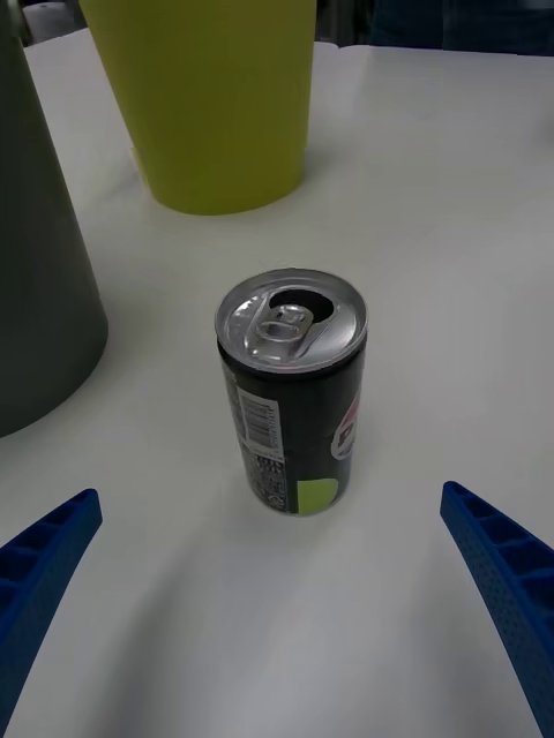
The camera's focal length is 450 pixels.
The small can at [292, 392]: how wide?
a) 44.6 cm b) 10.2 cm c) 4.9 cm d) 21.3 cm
c
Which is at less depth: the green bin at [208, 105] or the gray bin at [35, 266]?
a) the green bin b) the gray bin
b
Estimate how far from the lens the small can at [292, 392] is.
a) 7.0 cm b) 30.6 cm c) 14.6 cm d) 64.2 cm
c
